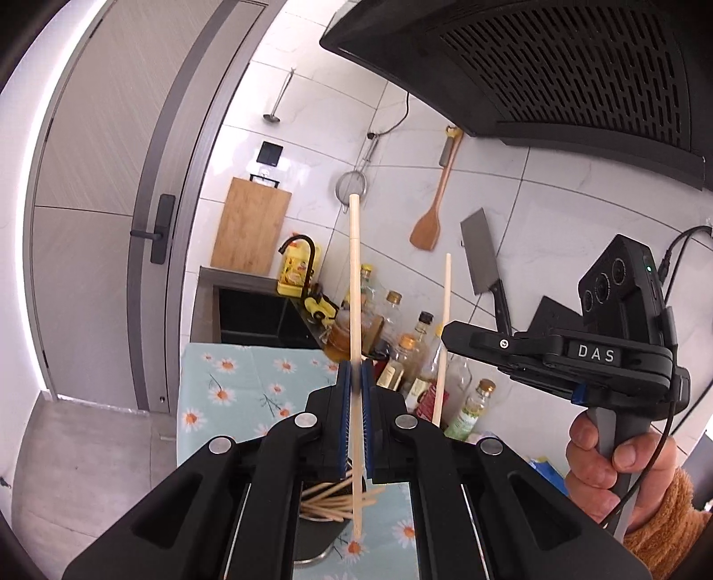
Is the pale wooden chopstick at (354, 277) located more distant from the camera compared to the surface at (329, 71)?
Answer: nope
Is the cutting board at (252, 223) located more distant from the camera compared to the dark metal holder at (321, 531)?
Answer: yep
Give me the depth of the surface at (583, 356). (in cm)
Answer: approx. 10.1 cm
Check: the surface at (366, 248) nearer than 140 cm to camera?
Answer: yep
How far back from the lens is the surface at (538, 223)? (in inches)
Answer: approx. 17.7 in
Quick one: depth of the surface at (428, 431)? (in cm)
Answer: approx. 7.4 cm
